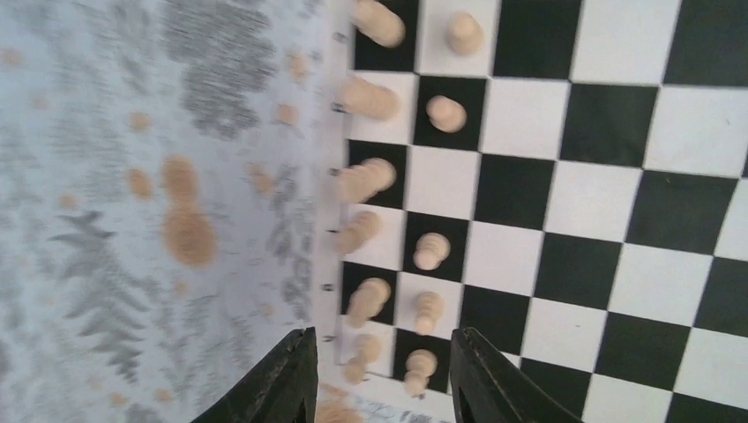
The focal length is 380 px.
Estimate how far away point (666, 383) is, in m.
0.194
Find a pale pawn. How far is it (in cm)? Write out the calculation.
Pixel: (422, 359)
Edges: (418, 394), (422, 350)
Apparent size = √((422 − 418)² + (394 − 350)²) = 44 px
Actual size ≈ 2.5 cm
Distance = focal length × actual size ÷ apparent size = 380 × 2.5 ÷ 44 = 21.6 cm
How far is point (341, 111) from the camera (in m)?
0.217
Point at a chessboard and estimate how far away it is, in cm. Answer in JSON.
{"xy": [580, 189], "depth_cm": 18.7}
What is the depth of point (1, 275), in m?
0.355
